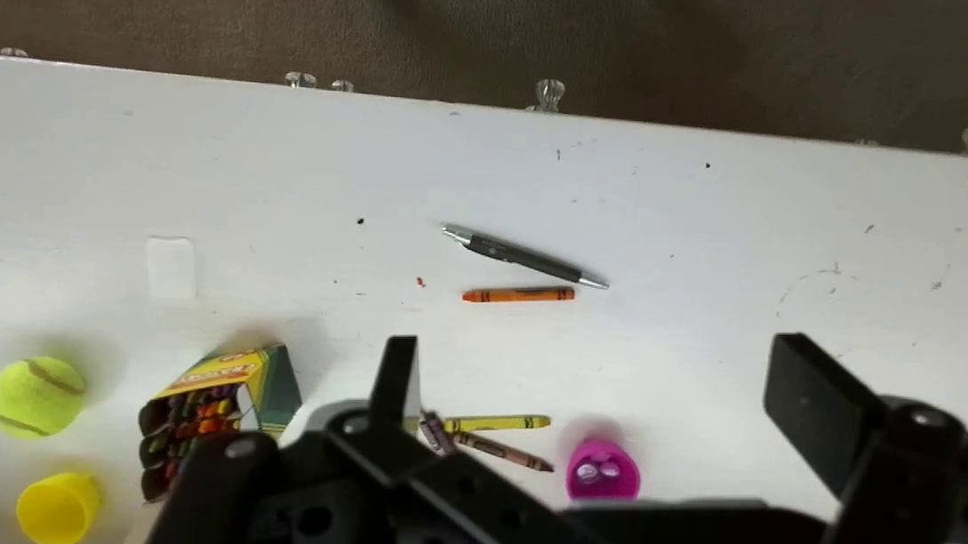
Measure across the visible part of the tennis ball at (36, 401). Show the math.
Physical size ≈ 6.3 cm
Opposite edges: (36, 356), (36, 437)
Apparent size = 437 - 356 = 81 px
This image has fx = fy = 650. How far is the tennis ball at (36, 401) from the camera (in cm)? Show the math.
Distance = focal length · physical size / apparent size = 650 · 6.3 / 81 = 50.6 cm
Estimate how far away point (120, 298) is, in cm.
53.7
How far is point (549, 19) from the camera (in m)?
1.392
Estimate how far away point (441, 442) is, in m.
0.557
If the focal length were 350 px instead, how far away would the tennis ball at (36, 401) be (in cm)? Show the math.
Distance = focal length · physical size / apparent size = 350 · 6.3 / 81 = 27.2 cm
